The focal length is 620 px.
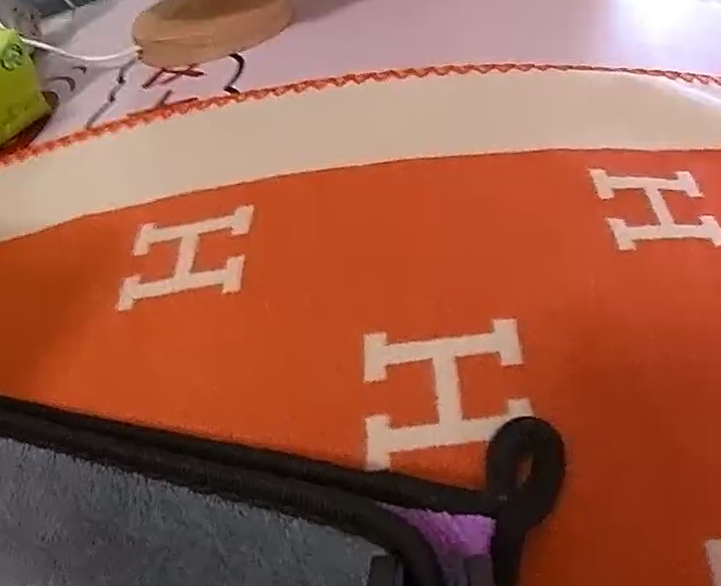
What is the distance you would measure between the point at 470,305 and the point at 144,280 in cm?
11.3

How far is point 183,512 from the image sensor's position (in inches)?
5.31

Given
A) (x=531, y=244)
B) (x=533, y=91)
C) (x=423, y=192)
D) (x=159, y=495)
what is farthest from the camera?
(x=533, y=91)

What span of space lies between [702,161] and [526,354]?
0.134m

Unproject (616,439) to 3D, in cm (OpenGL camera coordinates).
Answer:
(6.8, -3.8, -15.0)

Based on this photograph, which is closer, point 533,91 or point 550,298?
point 550,298

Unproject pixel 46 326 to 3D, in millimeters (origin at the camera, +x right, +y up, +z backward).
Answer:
(-114, -7, -203)

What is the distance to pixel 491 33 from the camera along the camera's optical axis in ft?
1.031

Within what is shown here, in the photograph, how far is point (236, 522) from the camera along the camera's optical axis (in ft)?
0.433

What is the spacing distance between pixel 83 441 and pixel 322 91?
0.196m

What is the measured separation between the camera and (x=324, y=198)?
227 millimetres

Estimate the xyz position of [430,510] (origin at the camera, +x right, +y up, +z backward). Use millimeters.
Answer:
(15, -47, -127)

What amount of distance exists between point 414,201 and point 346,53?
0.434ft

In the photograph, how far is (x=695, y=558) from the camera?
126 mm

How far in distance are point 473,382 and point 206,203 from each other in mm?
129

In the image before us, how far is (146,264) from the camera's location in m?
0.216

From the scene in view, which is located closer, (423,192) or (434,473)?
(434,473)

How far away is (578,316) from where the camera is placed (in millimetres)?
179

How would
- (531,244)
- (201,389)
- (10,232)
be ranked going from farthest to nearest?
(10,232) > (531,244) > (201,389)

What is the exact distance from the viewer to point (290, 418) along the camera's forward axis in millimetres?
166

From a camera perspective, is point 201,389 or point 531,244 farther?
point 531,244

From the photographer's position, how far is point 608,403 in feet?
0.518

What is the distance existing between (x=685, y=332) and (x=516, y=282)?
56 mm
